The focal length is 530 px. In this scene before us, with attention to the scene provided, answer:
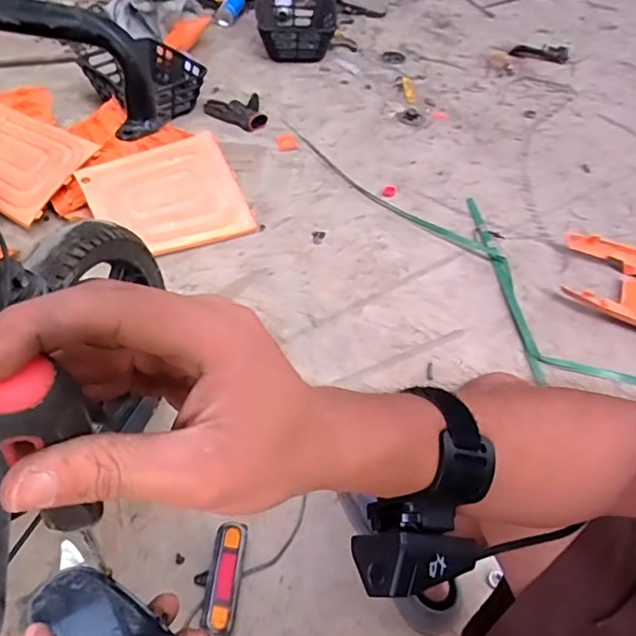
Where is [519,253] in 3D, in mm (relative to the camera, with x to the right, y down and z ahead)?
(470, -149, 1271)

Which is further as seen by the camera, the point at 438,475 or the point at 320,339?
the point at 320,339

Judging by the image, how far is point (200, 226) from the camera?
119.2cm

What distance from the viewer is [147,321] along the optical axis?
15.8 cm

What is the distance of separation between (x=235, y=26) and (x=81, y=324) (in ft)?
7.38

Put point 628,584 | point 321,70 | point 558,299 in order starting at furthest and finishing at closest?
point 321,70 → point 558,299 → point 628,584

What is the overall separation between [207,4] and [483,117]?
1.15 m

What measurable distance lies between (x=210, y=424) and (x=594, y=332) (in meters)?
1.09

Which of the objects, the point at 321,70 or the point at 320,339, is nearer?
the point at 320,339

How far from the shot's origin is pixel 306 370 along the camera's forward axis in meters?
0.94

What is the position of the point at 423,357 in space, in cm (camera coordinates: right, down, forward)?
(20.0, 7.8, 101.6)

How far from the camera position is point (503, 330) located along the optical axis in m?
1.08

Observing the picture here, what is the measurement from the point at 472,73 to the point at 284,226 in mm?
1185

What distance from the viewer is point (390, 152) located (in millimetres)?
1528

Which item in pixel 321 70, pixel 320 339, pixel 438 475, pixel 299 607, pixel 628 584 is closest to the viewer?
pixel 438 475

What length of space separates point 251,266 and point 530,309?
600mm

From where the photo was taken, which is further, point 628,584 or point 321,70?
point 321,70

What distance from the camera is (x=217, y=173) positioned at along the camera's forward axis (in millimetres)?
1230

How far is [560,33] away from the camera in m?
2.29

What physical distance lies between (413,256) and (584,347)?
0.41 metres

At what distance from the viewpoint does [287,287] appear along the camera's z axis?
1112 millimetres

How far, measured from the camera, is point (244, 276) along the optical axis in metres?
1.16

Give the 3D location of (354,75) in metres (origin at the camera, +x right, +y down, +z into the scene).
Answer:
(0.122, -0.818, 1.869)
